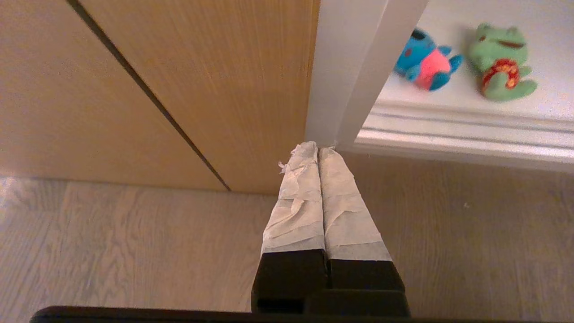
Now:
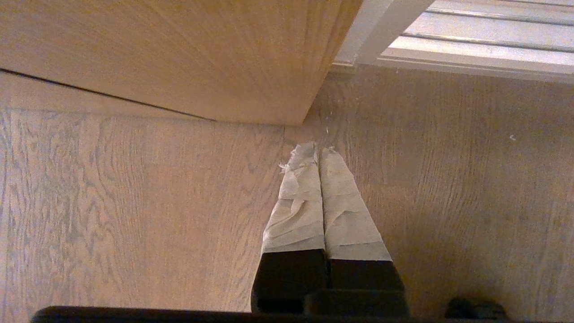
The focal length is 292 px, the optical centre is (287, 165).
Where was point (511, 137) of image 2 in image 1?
[465, 204]
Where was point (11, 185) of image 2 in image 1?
[48, 244]
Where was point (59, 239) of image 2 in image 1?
[75, 296]
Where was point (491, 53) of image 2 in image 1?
[432, 141]
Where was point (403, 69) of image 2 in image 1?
[373, 155]
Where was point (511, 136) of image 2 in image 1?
[465, 204]
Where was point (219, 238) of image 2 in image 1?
[223, 295]
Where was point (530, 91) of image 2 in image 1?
[471, 170]
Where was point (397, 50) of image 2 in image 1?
[365, 139]
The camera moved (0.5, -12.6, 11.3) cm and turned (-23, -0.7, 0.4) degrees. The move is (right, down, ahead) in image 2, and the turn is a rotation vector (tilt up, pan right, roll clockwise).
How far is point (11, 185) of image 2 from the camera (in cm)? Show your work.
Match in image 1: (48, 244)
Lens distortion: small
With the camera's turn undone = (48, 244) rotated by (23, 0.7, -0.4) degrees = (60, 126)
Disparity in y = 126 - 185 = -59 px
Pixels from centre = 126 - 165 = -39 px
Depth = (focal length * move down - pixels from centre * move ahead) / disparity = (292 * (-12.6) - (-39) * 11.3) / (-59) = (-3679.2 - (-440.7)) / (-59) = -3238.5 / (-59) = 54.9 cm
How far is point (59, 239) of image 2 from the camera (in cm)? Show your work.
Match in image 1: (75, 296)
Lens distortion: small
With the camera's turn undone = (75, 296) rotated by (23, 0.7, -0.4) degrees = (99, 172)
Disparity in y = 172 - 239 = -67 px
Pixels from centre = 172 - 165 = 7 px
Depth = (focal length * move down - pixels from centre * move ahead) / disparity = (292 * (-12.6) - 7 * 11.3) / (-67) = (-3679.2 - 79.1) / (-67) = -3758.3 / (-67) = 56.1 cm
